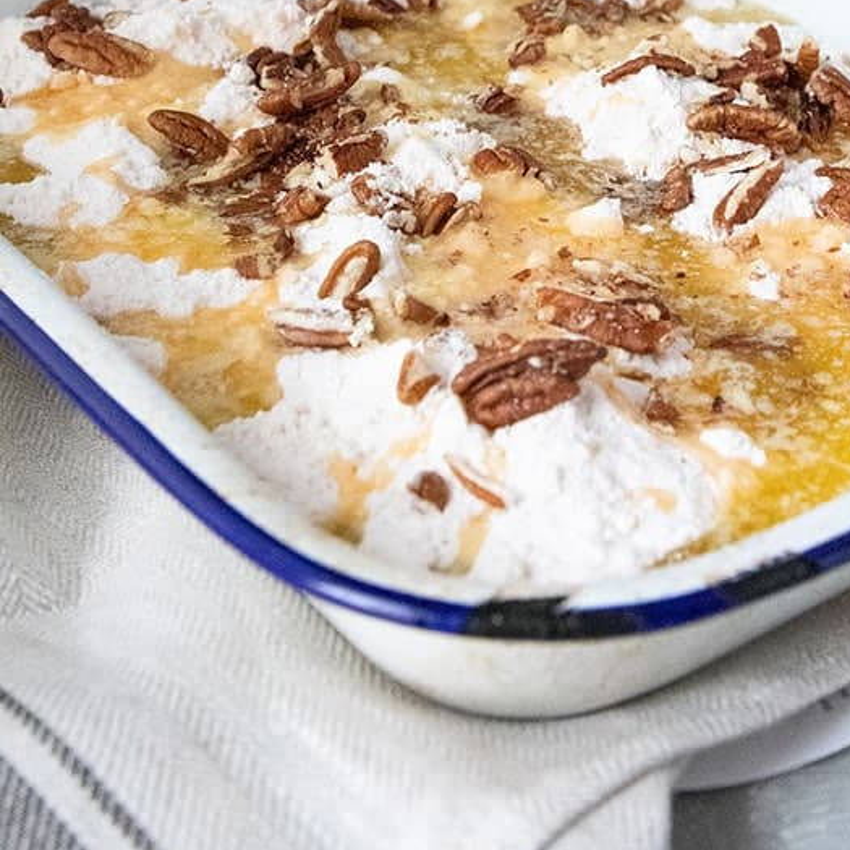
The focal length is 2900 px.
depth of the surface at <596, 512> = 19.7 inches
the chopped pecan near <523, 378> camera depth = 20.6 inches
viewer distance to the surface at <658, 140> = 26.4 inches
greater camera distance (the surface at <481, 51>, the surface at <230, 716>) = the surface at <481, 51>
